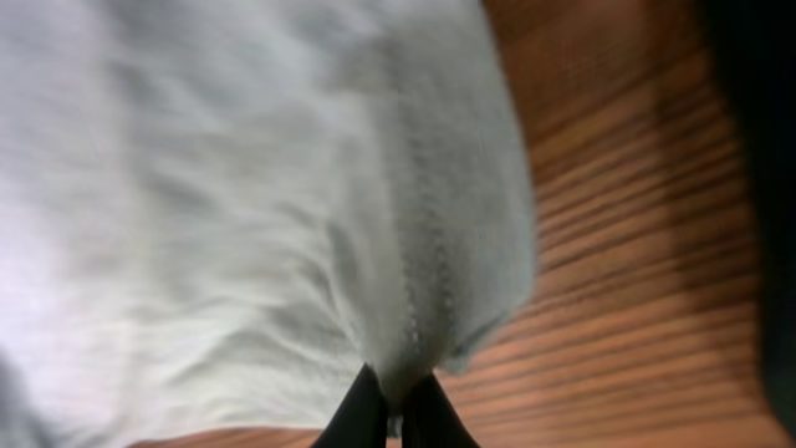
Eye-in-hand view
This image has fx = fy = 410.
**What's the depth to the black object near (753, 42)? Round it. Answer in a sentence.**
Measured from the camera, the black object near (753, 42) is 6 centimetres away.

